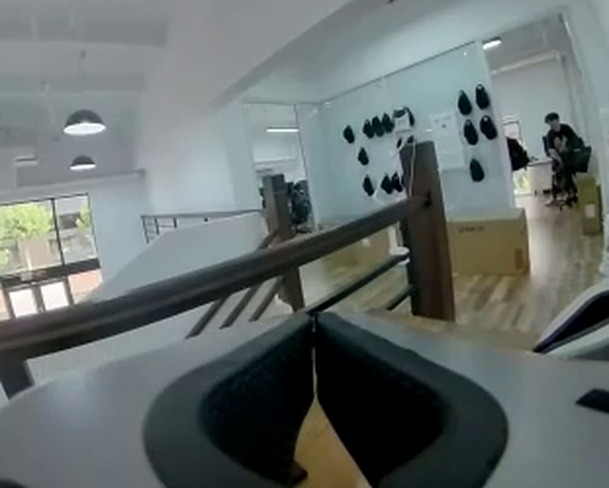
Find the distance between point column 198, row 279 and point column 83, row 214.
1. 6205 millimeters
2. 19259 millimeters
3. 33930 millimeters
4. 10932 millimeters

1

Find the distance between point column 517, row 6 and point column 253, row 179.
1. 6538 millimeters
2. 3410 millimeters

2

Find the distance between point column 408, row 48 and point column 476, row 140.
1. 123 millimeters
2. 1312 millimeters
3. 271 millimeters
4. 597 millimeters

2

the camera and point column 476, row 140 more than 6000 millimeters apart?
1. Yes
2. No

2

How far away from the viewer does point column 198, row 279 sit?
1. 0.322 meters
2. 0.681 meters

2

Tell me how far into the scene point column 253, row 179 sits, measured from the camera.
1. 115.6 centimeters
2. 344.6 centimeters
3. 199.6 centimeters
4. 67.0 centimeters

2

